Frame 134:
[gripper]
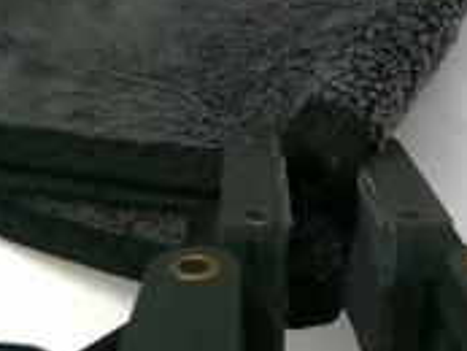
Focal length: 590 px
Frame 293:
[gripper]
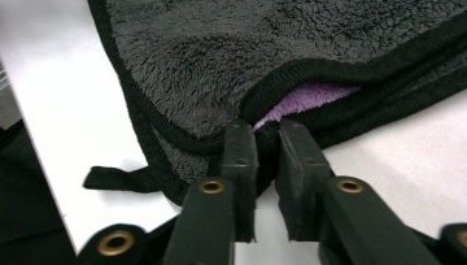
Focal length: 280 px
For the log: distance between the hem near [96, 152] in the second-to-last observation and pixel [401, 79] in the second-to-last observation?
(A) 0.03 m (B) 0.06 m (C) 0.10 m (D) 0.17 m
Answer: (B)
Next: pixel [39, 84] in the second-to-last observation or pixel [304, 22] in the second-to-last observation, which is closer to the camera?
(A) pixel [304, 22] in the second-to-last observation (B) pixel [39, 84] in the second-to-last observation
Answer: (A)
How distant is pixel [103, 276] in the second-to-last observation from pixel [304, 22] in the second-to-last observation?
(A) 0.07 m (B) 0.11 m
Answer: (A)
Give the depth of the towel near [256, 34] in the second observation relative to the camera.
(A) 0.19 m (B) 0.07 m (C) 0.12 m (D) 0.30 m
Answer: (C)
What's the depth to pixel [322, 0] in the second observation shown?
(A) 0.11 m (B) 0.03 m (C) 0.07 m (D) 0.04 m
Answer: (A)
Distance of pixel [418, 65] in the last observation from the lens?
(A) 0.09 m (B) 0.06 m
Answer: (A)
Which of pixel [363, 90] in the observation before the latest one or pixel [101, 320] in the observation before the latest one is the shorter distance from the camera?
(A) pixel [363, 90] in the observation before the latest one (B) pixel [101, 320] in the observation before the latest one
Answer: (A)
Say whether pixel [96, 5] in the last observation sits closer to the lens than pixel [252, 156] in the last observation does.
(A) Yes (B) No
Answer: (B)
